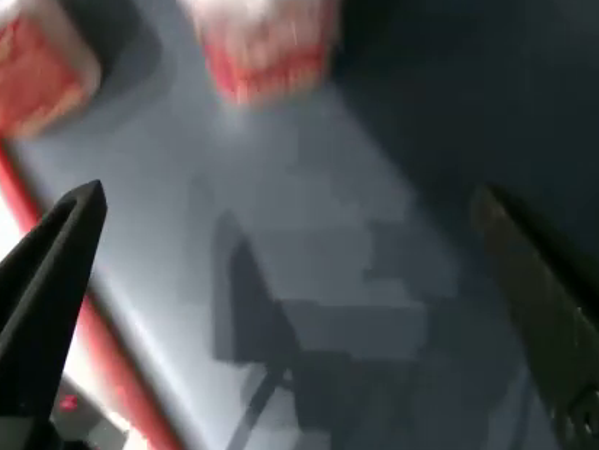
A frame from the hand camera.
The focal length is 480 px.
pixel <557, 96> z-depth: 22 centimeters
pixel <90, 143> z-depth: 21 centimeters
farthest of pixel <403, 152> and pixel <595, 385>: pixel <403, 152>
pixel <281, 401> depth estimate: 19 centimeters
viewer distance to pixel <150, 383>: 19 centimeters
pixel <431, 211> distance to camera: 21 centimeters
est. distance pixel <431, 211> to pixel <150, 383>: 13 centimeters
